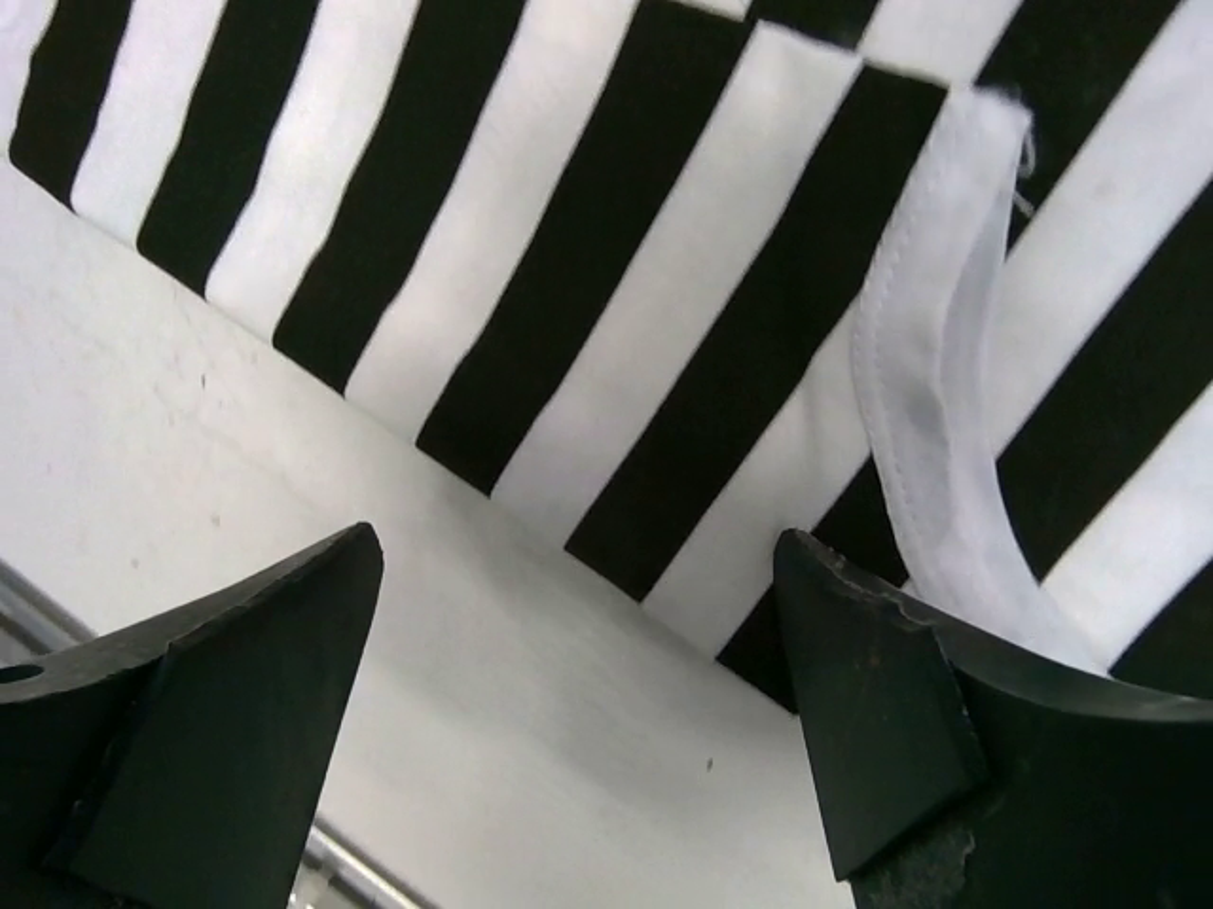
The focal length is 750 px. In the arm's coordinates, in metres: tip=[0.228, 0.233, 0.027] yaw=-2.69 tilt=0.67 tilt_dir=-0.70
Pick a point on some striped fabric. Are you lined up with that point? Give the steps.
Striped fabric: pixel (565, 235)
Going straight down, the gripper lands at: (597, 525)
Gap right in the picture ~ -0.007 m
Gap up in the picture ~ 0.060 m
Picture right, in the arm's axes = (cos(yaw), sin(yaw)) = (cos(-2.69), sin(-2.69)) = (-0.900, -0.436)
Picture up, in the arm's axes = (-sin(yaw), cos(yaw)) = (0.436, -0.900)
Move = gap right * picture right + gap up * picture up = -0.007 * (-0.900, -0.436) + 0.060 * (0.436, -0.900) = (0.032, -0.051) m
New position = tip + move = (0.228, 0.233) + (0.032, -0.051) = (0.260, 0.182) m
Distance to move = sqrt(0.032**2 + (-0.051)**2) = 0.060 m
Lined up (within 0.02 m)? 0.060 >= 0.02, so no
